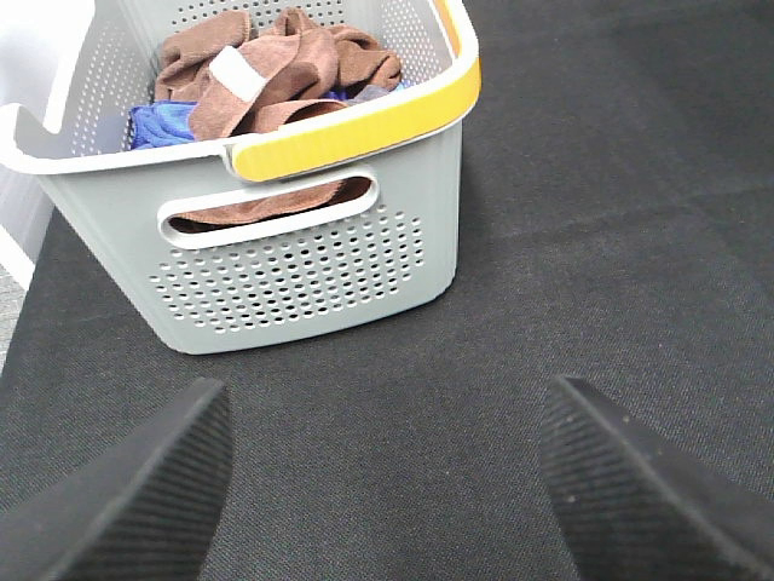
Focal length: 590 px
Estimate depth: the grey perforated basket at (x=315, y=262). (Unit: millimeters)
379 millimetres or so.
Looking at the image, is the grey perforated basket at (x=315, y=262) situated on the gripper's left or right?
Easy: left.
Is the fingertip distance to the blue cloth at (x=162, y=120) shorter than 1000 millimetres? True or false?
true
